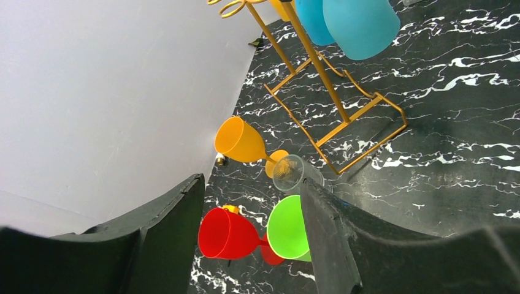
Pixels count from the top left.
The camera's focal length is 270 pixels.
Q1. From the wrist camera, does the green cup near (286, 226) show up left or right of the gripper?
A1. I'd say right.

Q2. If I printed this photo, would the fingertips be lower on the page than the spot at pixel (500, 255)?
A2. No.

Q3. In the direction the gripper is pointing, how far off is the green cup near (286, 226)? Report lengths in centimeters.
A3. The green cup near (286, 226): 8.1 cm.

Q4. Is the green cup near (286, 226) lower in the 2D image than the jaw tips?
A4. Yes.

